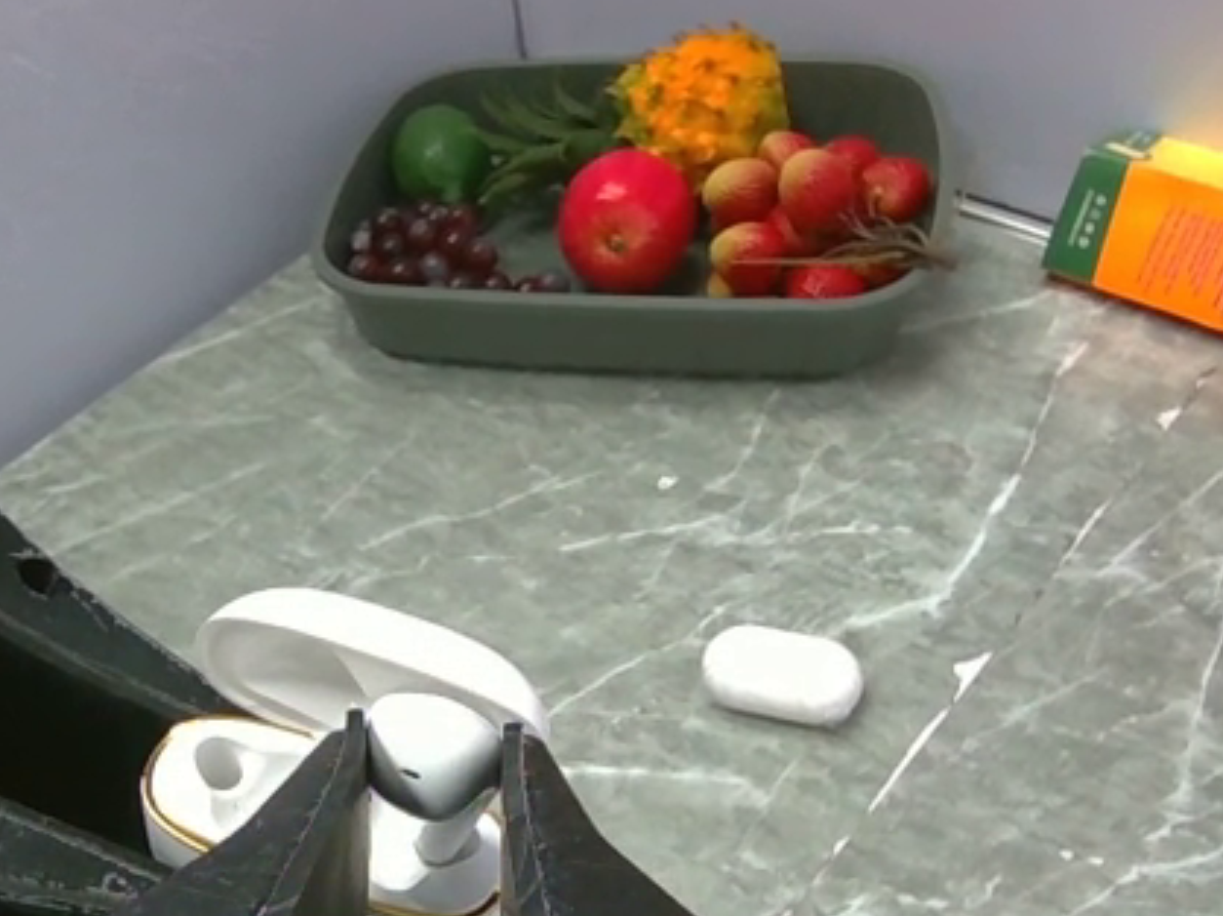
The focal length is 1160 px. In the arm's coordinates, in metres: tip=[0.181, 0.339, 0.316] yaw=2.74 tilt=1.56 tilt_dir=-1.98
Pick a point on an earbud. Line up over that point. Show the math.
Earbud: pixel (431, 753)
Going straight down, the gripper lands at: (434, 762)
Gap right in the picture ≈ 0.002 m
Gap up in the picture ≈ -0.005 m
Picture right, in the arm's axes = (cos(yaw), sin(yaw)) = (cos(2.74), sin(2.74)) = (-0.920, 0.391)
Picture up, in the arm's axes = (-sin(yaw), cos(yaw)) = (-0.391, -0.920)
Move = gap right · picture right + gap up · picture up = 0.002 · (-0.920, 0.391) + (-0.005) · (-0.391, -0.920) = (0.000, 0.005) m
New position = tip + move = (0.181, 0.339) + (0.000, 0.005) = (0.181, 0.344) m
Length of the move = √(0.000² + 0.005²) = 0.005 m
Already lined up (within 0.02 m)? 0.005 < 0.02, so yes
